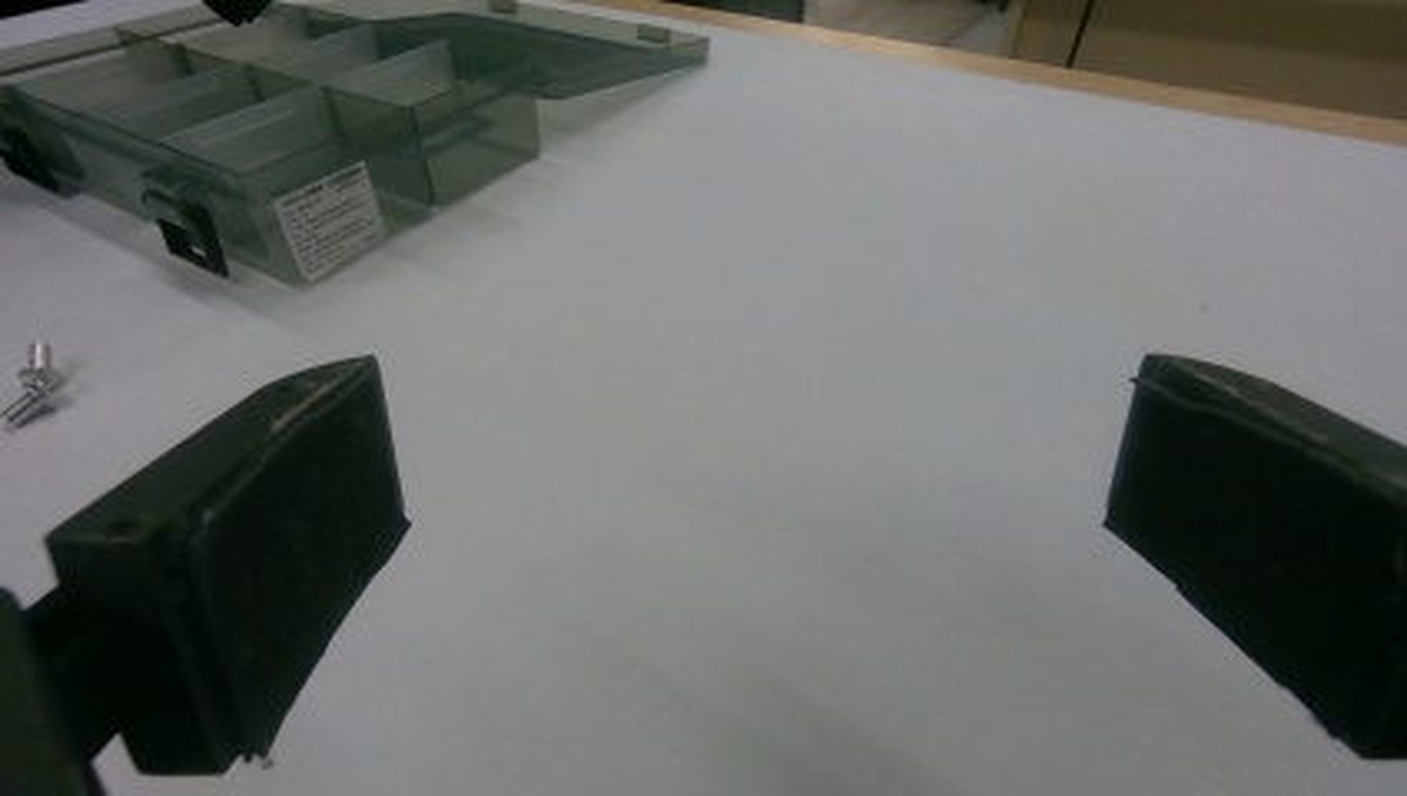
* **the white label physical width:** 1.2 inches
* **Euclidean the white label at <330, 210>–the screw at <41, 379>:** 3.7 inches
